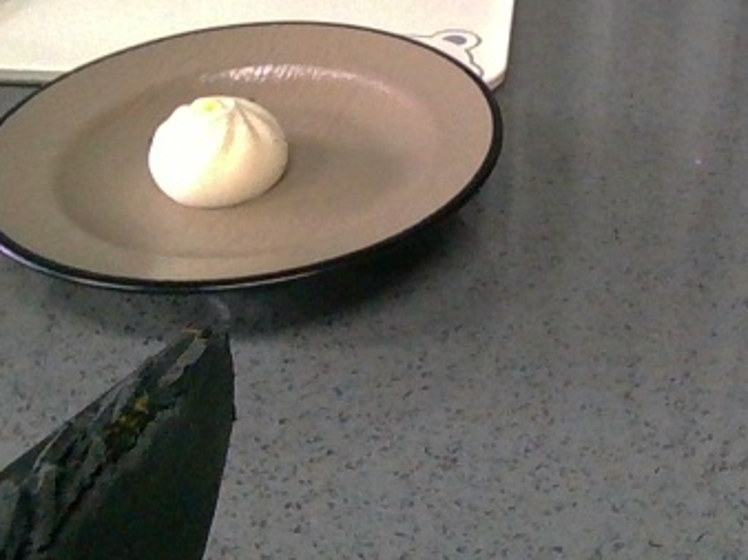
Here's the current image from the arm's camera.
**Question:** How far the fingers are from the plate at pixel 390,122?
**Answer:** 34.1 cm

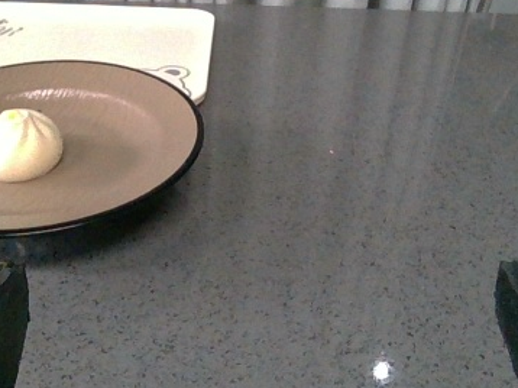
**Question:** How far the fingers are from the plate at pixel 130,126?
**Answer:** 34.2 cm

